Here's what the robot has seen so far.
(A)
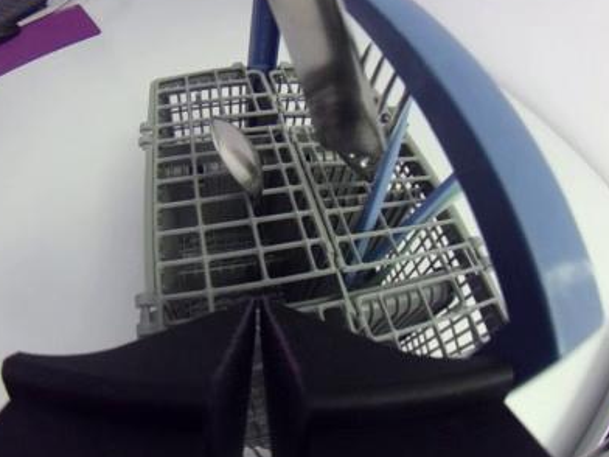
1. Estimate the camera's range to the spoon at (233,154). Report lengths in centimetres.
12.7
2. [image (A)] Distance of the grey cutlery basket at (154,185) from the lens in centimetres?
13.8
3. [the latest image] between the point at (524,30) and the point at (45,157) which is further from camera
point at (524,30)
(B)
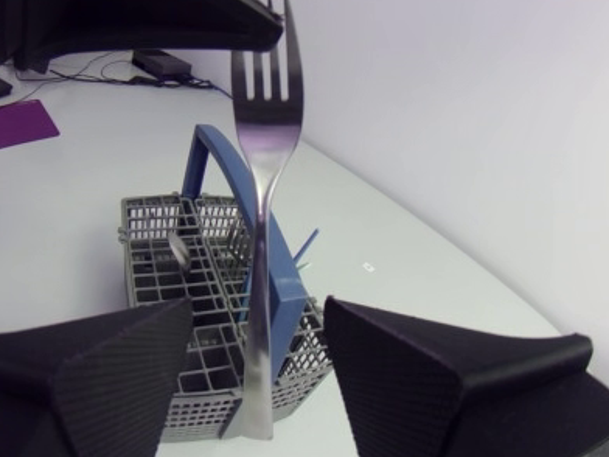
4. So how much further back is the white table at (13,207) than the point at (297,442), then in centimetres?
9.0
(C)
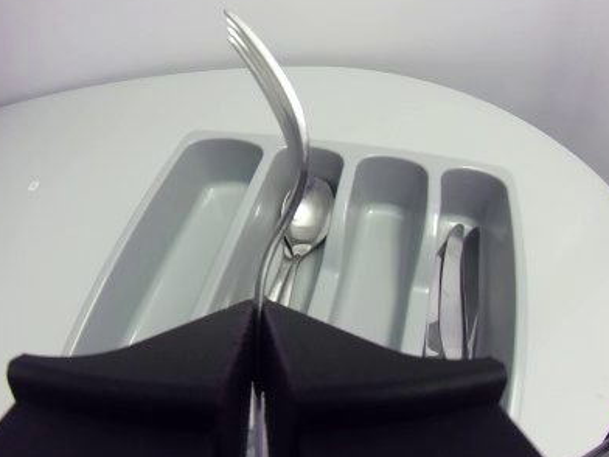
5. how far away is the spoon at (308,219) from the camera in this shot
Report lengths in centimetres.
27.7
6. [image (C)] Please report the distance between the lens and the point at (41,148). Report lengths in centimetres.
43.7
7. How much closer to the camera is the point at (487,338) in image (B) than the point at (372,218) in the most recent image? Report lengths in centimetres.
22.8
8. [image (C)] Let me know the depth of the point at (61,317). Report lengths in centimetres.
25.8
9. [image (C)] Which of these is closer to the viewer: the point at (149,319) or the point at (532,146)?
point at (149,319)
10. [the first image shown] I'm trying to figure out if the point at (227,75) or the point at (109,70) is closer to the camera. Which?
point at (227,75)
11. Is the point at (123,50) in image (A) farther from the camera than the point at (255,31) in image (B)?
yep
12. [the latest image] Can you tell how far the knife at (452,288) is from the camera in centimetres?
25.1
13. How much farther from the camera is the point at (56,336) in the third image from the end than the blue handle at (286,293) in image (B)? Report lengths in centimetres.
3.0
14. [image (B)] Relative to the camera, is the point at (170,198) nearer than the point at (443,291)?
yep
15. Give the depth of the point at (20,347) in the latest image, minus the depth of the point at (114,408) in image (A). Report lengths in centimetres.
20.1
